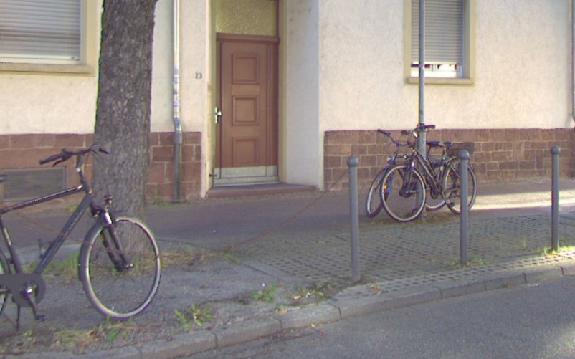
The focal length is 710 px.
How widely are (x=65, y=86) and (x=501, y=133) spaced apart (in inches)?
299

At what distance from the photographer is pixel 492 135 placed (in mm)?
12735

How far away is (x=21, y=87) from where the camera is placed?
9.15m

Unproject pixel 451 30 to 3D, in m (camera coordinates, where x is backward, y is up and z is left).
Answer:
(-12.45, 2.56, -2.93)

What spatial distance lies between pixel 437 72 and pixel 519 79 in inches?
65.8

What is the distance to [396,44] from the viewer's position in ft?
39.1

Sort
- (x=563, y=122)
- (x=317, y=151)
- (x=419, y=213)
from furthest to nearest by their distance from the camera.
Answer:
1. (x=563, y=122)
2. (x=317, y=151)
3. (x=419, y=213)

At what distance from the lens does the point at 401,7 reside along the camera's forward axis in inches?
468

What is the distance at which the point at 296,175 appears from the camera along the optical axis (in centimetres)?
1177

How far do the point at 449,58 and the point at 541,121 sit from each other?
217 cm

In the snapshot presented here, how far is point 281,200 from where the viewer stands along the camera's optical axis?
33.9 feet

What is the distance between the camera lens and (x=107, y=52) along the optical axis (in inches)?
243

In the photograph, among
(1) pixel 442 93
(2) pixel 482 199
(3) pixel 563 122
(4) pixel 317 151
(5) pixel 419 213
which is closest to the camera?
(5) pixel 419 213

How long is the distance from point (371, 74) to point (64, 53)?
194 inches

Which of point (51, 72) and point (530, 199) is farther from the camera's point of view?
point (530, 199)

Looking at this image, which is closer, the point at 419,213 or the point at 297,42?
the point at 419,213

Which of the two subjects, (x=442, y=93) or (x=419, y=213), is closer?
(x=419, y=213)

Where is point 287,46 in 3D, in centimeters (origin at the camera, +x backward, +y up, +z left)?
(-1166, 212, -1)

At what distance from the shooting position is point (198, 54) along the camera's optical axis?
34.0 ft

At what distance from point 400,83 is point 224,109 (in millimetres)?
3036

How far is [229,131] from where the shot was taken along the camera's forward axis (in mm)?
11502

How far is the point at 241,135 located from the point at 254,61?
120 centimetres

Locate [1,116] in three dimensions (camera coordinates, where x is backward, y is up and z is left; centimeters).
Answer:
(-904, 77, 359)
